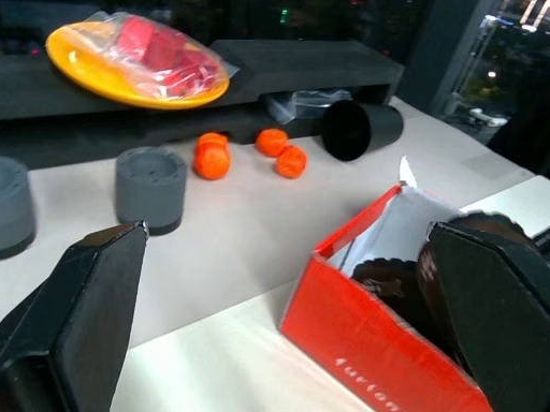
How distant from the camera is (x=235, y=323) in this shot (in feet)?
1.046

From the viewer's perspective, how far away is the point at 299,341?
308mm

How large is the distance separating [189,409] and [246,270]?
0.133 meters

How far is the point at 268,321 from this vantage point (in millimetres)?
327

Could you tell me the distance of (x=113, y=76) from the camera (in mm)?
416

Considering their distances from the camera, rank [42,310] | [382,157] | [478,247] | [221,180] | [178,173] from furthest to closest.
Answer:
1. [382,157]
2. [221,180]
3. [178,173]
4. [478,247]
5. [42,310]

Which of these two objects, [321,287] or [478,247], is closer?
[478,247]

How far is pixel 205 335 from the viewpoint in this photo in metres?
0.304

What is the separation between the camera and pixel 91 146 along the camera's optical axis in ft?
1.429

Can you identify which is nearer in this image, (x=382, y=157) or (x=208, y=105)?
(x=208, y=105)

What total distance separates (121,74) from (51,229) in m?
0.173

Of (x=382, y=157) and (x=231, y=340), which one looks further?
(x=382, y=157)

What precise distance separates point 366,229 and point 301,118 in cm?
27.3

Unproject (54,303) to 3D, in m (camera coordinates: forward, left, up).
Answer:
(0.065, 0.035, -0.015)

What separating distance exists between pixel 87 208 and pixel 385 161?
0.410 meters

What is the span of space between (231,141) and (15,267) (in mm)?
299

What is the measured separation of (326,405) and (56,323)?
0.259 meters

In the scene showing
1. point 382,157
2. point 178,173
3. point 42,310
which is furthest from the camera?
point 382,157

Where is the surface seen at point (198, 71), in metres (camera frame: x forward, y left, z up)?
(0.460, 0.084, 0.146)

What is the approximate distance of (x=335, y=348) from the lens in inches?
11.31

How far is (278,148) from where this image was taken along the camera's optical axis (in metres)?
0.529

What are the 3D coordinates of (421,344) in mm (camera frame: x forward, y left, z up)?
(245, -84, -80)

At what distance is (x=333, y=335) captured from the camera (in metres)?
0.284
